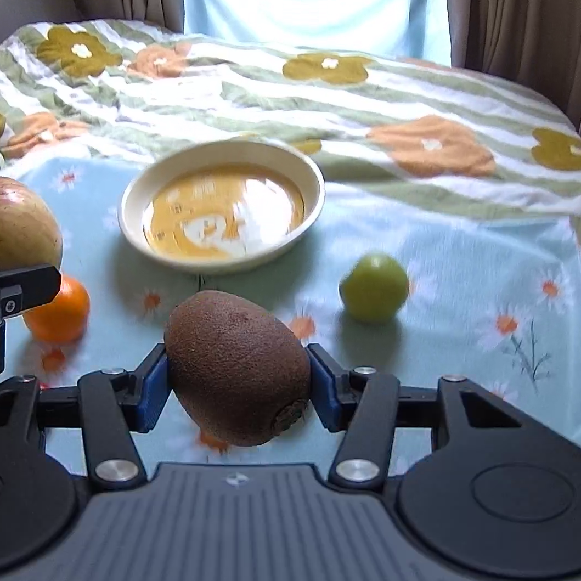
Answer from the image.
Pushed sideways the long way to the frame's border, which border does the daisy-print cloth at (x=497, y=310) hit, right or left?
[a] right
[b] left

b

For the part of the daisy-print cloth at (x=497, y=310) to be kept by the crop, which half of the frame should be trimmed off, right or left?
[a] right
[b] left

b

